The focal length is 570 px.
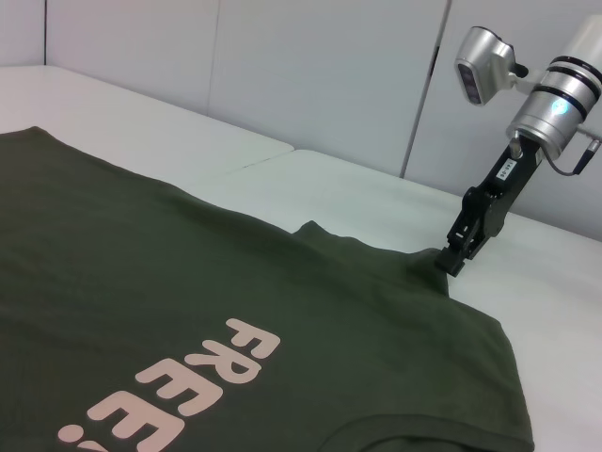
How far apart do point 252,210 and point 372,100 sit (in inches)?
13.09

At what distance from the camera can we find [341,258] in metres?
0.582

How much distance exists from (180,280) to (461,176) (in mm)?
525

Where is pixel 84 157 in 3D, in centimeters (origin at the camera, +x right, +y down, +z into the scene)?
(-26.1, -8.9, 71.9)

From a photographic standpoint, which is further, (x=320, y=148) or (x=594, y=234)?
(x=320, y=148)

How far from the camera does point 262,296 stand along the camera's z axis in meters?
0.494

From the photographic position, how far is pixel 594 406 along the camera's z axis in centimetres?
43.2

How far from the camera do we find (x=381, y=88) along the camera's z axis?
881mm

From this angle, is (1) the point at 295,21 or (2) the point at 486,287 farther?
(1) the point at 295,21

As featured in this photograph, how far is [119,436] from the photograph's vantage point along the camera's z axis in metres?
0.327

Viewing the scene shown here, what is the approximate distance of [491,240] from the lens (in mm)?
714

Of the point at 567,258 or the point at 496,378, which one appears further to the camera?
the point at 567,258

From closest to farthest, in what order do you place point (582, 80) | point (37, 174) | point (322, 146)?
point (582, 80) → point (37, 174) → point (322, 146)

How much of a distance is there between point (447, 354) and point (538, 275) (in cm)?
24.0

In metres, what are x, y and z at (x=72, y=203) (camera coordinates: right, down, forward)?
(-0.227, -0.026, 0.594)

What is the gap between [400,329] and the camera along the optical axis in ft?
1.579

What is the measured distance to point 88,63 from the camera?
1.114m

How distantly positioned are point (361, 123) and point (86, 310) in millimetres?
595

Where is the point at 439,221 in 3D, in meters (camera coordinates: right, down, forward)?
(0.190, -0.010, 0.748)

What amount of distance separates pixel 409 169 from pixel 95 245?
0.533 metres

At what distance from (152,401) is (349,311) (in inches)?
7.71

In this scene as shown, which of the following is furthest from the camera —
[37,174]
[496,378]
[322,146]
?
[322,146]

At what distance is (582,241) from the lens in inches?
30.31
